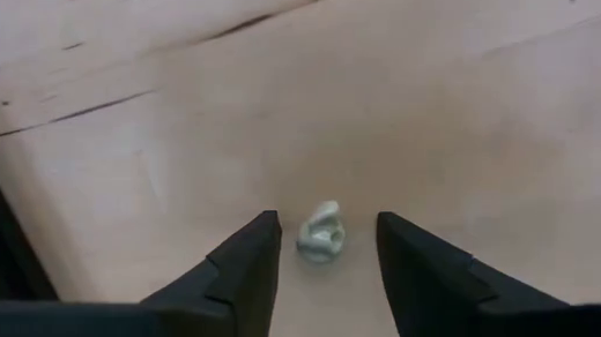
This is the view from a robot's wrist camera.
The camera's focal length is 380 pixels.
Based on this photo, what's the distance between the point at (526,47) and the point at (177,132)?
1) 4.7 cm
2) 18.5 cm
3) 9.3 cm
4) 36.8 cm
3
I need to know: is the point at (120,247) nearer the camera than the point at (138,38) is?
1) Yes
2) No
2
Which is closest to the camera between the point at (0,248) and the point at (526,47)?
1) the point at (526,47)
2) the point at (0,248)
1
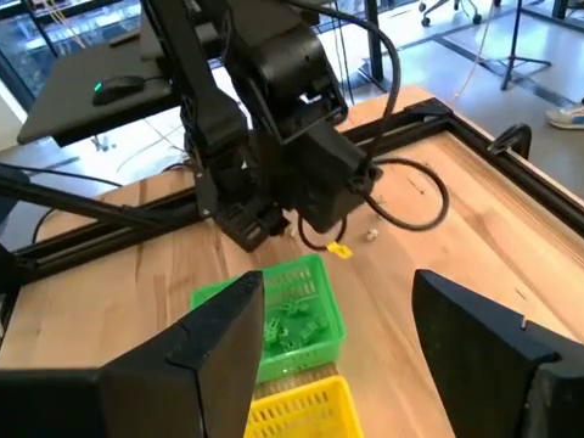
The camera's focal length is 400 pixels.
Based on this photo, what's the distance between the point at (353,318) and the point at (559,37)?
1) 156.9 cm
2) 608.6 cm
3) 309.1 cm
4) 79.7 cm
3
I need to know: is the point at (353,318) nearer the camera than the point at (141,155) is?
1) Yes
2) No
1
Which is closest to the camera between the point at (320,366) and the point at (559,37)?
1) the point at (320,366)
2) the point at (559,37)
1
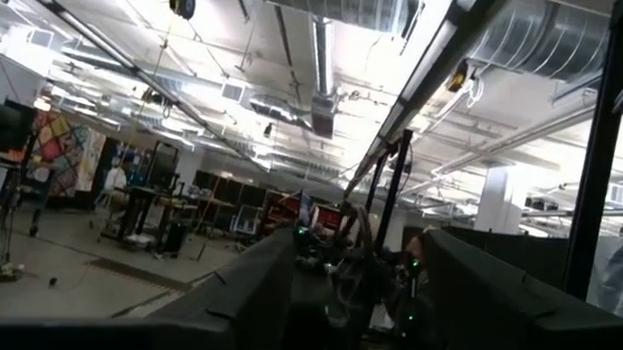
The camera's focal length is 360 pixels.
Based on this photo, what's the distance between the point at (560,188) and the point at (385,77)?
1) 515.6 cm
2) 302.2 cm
2
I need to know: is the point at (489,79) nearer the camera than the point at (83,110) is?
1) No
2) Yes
2
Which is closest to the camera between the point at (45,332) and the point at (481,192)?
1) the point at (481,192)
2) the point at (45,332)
2
